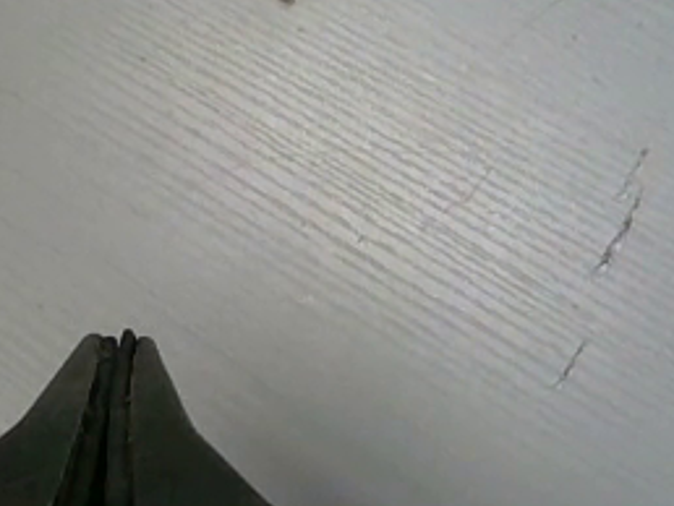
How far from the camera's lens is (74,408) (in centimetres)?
10.9

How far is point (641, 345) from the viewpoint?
282 mm

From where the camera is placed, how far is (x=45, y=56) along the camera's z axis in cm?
29.6

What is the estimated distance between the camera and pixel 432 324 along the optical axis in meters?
0.28

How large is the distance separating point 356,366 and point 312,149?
0.06m

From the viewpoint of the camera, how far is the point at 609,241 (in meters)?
0.28

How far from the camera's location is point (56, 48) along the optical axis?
296 millimetres

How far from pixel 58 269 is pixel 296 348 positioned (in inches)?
2.86

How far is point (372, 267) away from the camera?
11.27 inches

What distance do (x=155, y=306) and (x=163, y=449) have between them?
7.59 inches

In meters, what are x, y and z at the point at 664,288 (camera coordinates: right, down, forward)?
(0.083, 0.009, 0.282)

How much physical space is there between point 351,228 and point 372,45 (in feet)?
0.17

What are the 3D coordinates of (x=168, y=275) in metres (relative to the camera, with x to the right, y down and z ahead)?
(-0.048, 0.006, 0.289)

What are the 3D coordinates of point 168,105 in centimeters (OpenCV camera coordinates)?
(-4.9, -4.3, 29.3)

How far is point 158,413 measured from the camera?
0.11 metres

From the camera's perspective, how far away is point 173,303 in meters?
0.29

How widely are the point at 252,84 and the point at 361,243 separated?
55 mm

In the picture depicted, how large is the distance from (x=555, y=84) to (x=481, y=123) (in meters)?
0.02
